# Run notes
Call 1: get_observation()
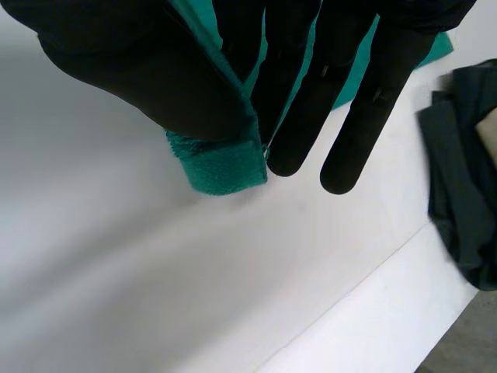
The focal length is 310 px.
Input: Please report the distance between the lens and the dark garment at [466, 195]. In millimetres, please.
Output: Approximately 295mm.
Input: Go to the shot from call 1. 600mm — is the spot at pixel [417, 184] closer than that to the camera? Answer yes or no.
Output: Yes.
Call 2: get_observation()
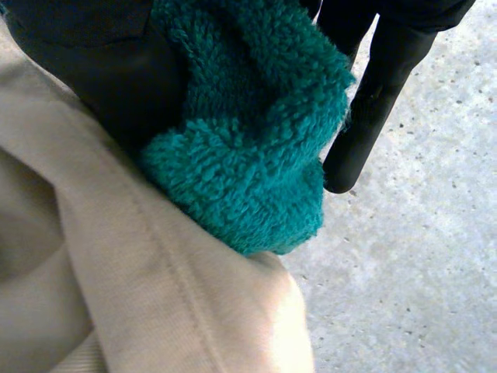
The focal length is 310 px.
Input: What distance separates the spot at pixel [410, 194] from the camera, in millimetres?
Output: Approximately 523mm.
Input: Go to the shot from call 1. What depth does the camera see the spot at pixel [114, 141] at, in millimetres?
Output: Approximately 172mm.
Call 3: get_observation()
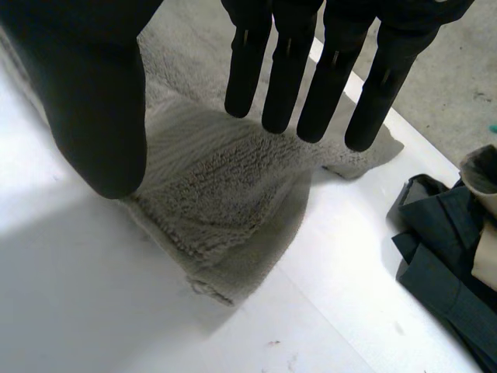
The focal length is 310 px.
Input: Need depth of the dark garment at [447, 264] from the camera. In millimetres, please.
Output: Approximately 216mm.
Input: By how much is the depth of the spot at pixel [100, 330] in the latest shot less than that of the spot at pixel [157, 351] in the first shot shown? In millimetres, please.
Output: 83mm.
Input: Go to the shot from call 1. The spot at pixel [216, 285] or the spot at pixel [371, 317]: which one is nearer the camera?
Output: The spot at pixel [216, 285].
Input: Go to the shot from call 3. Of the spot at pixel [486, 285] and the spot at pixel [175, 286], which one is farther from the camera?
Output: The spot at pixel [486, 285].
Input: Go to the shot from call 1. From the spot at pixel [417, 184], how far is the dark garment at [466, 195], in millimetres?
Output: Approximately 43mm.
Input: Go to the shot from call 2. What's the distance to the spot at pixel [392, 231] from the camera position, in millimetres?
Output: Approximately 525mm.
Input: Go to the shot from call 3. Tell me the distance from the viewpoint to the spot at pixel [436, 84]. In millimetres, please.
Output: Approximately 545mm.
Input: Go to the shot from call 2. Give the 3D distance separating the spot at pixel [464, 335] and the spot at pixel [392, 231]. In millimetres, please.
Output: Approximately 219mm.
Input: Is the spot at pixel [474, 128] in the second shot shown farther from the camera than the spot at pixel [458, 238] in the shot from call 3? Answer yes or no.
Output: Yes.
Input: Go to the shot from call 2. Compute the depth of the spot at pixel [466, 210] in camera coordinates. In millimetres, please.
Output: Approximately 521mm.
